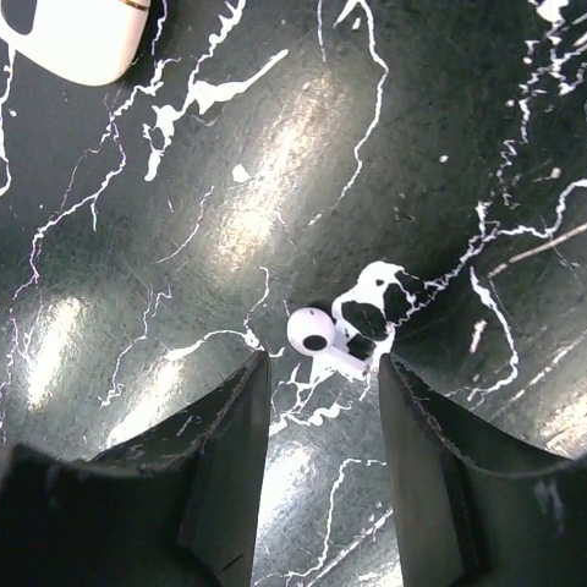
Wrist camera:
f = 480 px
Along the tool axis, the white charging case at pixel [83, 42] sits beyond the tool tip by 2.4 inches.
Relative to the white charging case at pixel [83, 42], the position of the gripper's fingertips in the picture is lower.
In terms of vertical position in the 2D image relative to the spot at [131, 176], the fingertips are further down.
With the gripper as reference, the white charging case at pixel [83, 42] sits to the left.
